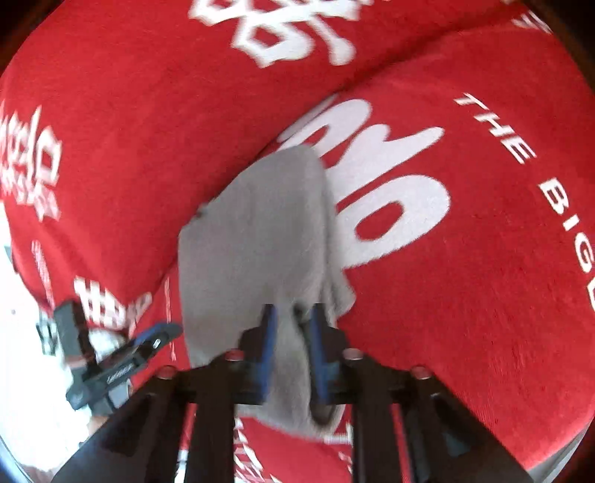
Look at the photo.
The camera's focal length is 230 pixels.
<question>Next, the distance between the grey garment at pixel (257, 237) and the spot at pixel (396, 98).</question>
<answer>8.3 in</answer>
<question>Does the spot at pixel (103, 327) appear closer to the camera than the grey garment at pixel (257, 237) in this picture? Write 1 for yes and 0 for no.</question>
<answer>0</answer>
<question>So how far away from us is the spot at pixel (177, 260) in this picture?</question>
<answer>17.5 in</answer>
